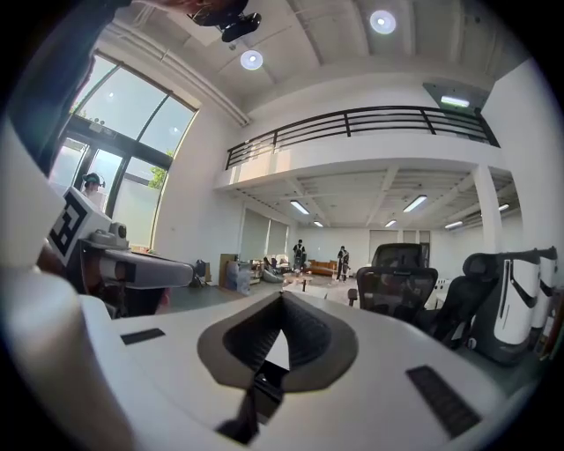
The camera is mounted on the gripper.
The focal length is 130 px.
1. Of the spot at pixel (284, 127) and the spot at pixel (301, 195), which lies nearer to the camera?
The spot at pixel (284, 127).
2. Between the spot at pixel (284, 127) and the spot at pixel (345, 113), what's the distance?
Approximately 1.3 m.
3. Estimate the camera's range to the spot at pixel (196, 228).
Approximately 2.8 m.
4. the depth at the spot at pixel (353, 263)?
Approximately 5.5 m.
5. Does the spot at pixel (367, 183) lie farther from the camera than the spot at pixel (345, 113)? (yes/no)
Yes.
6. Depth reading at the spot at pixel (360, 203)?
Approximately 3.6 m.
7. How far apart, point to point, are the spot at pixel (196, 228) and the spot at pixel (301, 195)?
Approximately 2.7 m.
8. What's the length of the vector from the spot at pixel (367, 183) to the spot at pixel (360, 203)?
Approximately 1.1 m.
